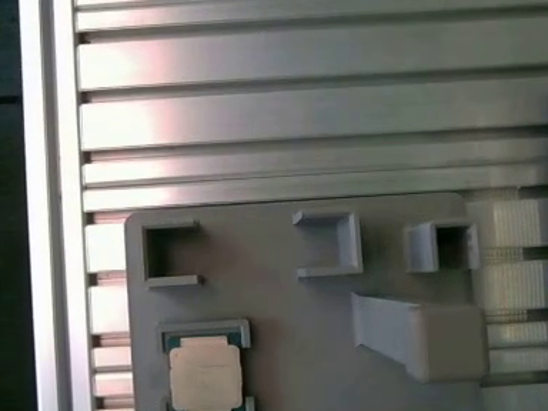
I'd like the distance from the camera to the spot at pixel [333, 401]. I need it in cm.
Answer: 35.1 cm.
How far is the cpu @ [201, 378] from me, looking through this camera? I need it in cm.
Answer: 33.1 cm.
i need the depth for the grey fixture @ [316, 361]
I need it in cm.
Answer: 35.3 cm.
